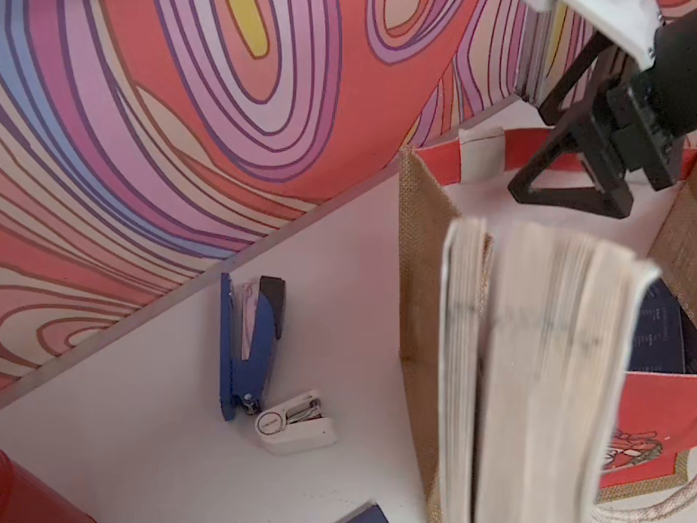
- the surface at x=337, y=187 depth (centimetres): 76.9
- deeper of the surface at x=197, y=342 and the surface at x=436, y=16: surface at x=436, y=16
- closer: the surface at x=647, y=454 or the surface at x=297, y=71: surface at x=647, y=454
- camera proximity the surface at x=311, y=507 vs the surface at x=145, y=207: surface at x=311, y=507
